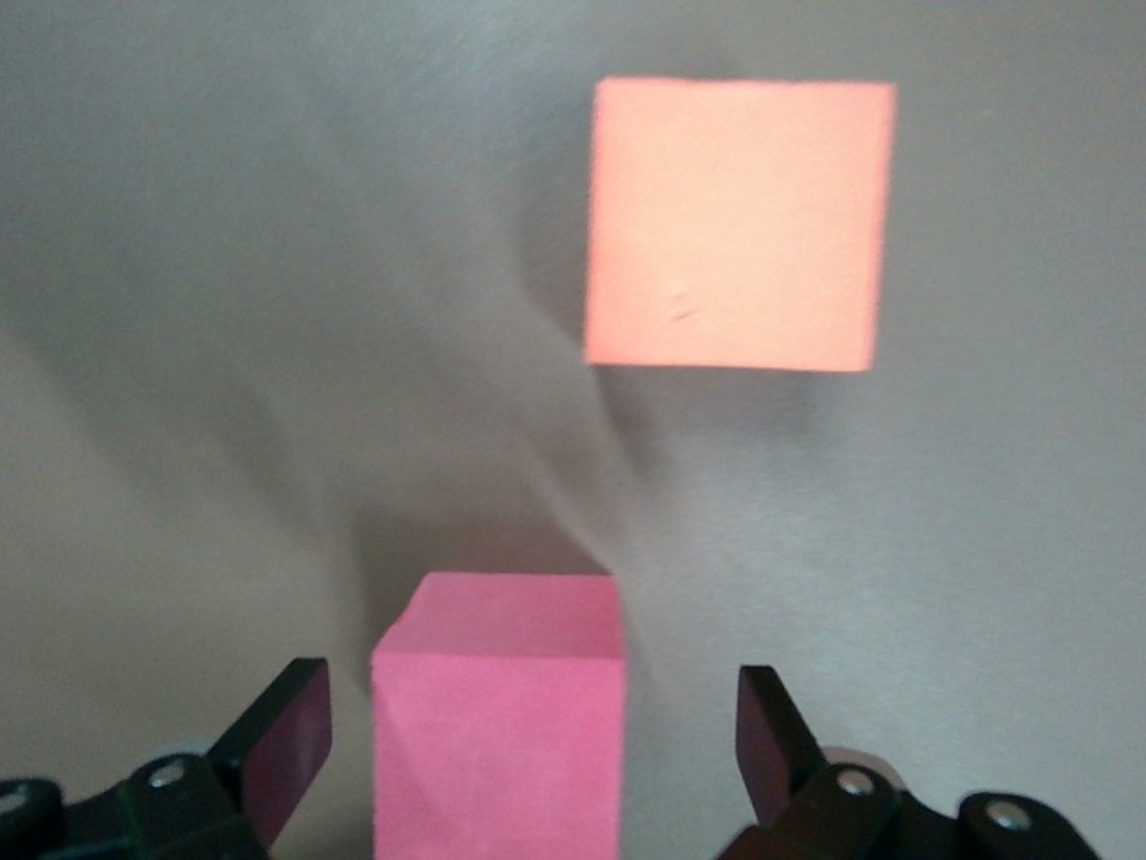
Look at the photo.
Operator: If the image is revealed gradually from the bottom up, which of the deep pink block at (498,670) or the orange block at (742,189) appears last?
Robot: The orange block
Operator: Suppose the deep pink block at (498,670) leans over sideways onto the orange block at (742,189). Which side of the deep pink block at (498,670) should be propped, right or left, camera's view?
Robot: Right
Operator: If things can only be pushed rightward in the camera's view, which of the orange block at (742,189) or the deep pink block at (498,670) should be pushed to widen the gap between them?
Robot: The orange block
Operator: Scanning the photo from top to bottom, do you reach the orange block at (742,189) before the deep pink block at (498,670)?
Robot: Yes
